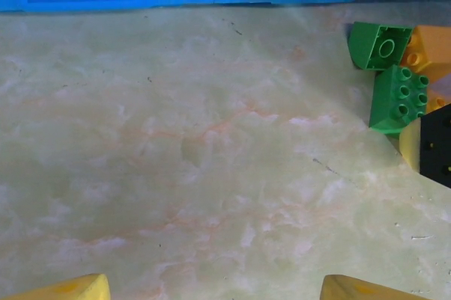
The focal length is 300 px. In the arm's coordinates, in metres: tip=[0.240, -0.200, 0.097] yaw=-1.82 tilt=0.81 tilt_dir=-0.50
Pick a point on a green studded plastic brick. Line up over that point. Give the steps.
Green studded plastic brick: at (377, 45)
Going straight down, the gripper lands at: (179, 266)
Gap right in the image ≈ 0.141 m
Gap up in the image ≈ 0.165 m
Image right, in the arm's axes = (cos(yaw), sin(yaw)) = (cos(-1.82), sin(-1.82)) = (-0.247, -0.969)
Image up, in the arm's axes = (-sin(yaw), cos(yaw)) = (0.969, -0.247)
Move = gap right · image right + gap up · image up = 0.141 · (-0.247, -0.969) + 0.165 · (0.969, -0.247) = (0.125, -0.177) m
New position = tip + move = (0.240, -0.200) + (0.125, -0.177) = (0.365, -0.377) m
Length of the move = √(0.125² + (-0.177)²) = 0.217 m
Lined up already (within 0.02 m)? 0.217 ≥ 0.02, so no
